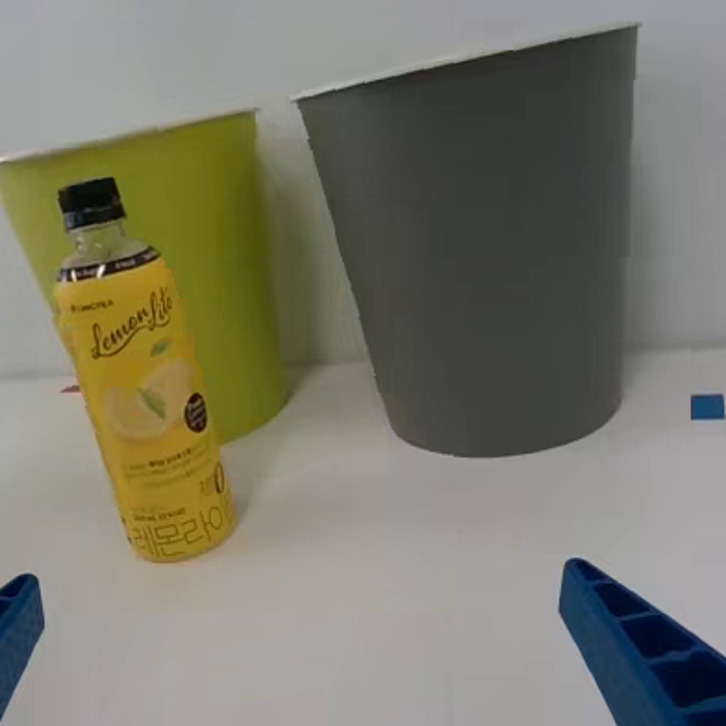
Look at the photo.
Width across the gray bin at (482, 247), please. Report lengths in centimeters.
Around 16.7 centimeters across.
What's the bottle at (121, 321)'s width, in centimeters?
Just about 6.1 centimeters.
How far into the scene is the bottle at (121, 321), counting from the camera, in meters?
0.355 meters from the camera.
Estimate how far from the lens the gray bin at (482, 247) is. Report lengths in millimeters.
397 millimeters from the camera.
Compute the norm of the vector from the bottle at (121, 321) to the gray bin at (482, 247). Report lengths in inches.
They're about 7.7 inches apart.
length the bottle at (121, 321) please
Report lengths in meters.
I make the bottle at (121, 321) about 0.205 meters.
